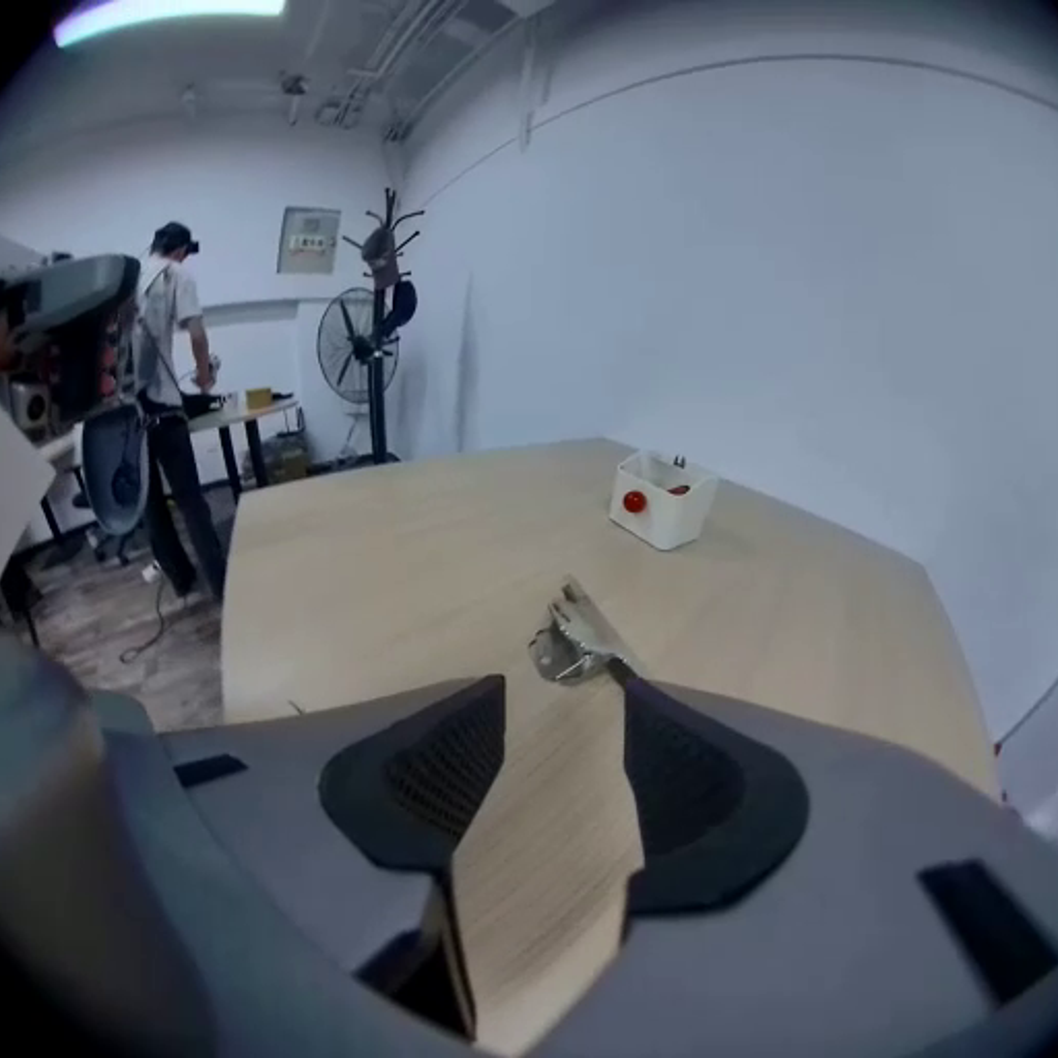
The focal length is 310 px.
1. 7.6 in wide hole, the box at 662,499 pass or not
Yep.
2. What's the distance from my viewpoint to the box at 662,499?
400 mm.
